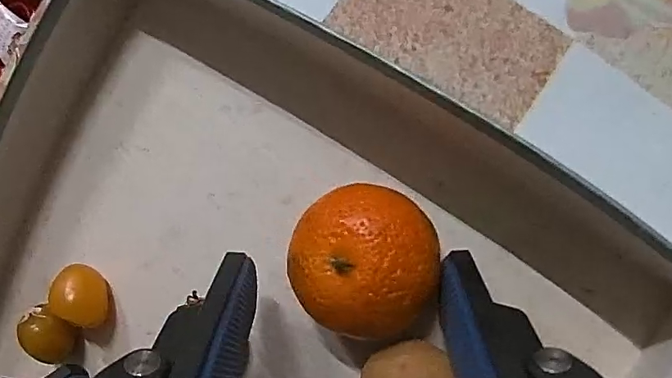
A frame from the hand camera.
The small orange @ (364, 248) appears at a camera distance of 10.0 centimetres.
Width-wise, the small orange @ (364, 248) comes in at 3.3 centimetres.
